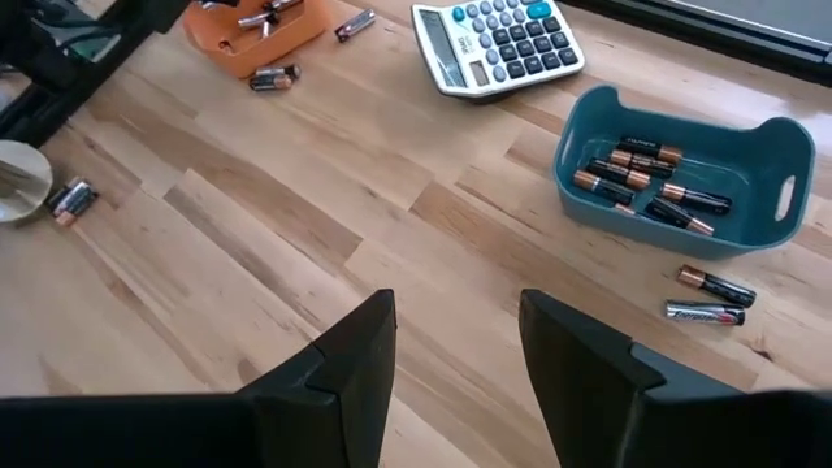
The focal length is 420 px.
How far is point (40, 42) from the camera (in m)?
0.493
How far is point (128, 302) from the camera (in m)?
0.422
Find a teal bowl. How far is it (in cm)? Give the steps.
Position in the image: (767, 208)
Edge pixels: (668, 249), (692, 119)
Apparent span = √((692 - 668)² + (249 - 119)²) = 132 px
True span ≈ 10.2 cm
Depth = focal length · true span / apparent span = 420 · 10.2 / 132 = 32.5 cm
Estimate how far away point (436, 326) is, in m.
0.348
